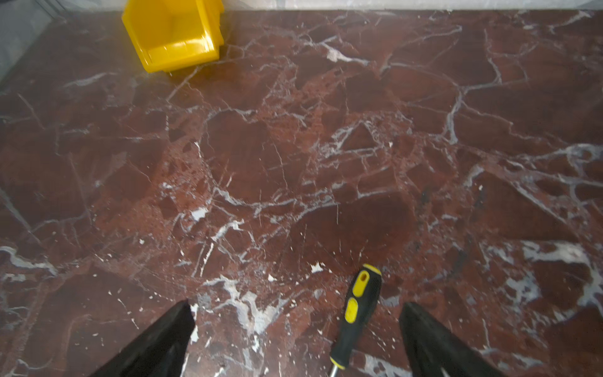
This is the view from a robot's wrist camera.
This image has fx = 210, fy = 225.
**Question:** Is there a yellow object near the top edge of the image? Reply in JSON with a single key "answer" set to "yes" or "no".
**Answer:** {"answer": "yes"}

**Question:** I need to know: is the point at (x=84, y=170) over 130 mm from the camera?
**Answer:** yes

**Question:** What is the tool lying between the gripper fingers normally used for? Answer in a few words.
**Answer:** Turning screws

**Question:** Would you say the black-and-yellow handle at (x=359, y=303) sits under 100 mm away from the camera?
**Answer:** no

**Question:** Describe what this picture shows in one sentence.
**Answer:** A screwdriver with a black and yellow handle lies on a reddish-brown marble-patterned surface with white veins, with a yellow plastic object near the top left and dark gripper fingers at the bottom edge.

**Question:** Where along the depth axis is the point at (x=437, y=152), counting from the camera, in millimeters?
**Answer:** about 250 mm

